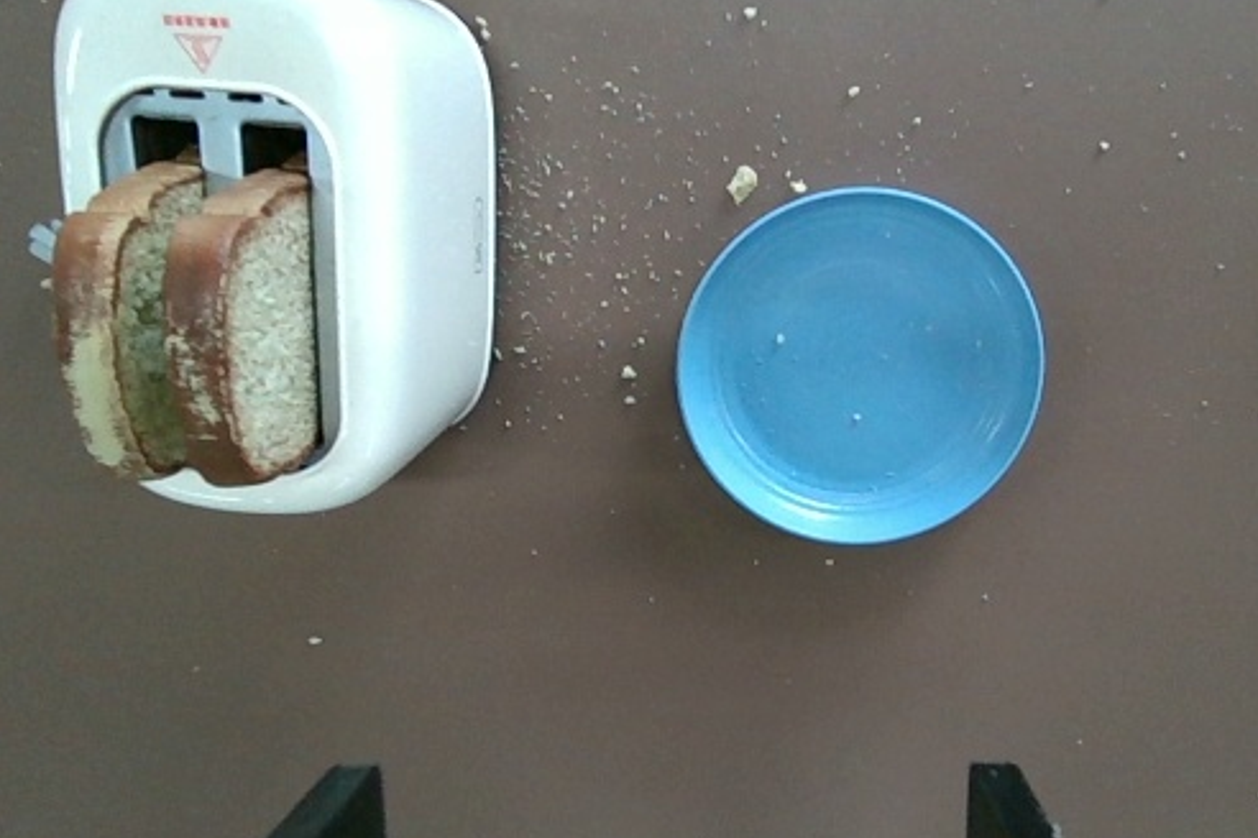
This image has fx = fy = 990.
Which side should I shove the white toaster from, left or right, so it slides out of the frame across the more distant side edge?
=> left
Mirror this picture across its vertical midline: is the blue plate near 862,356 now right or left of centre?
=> left
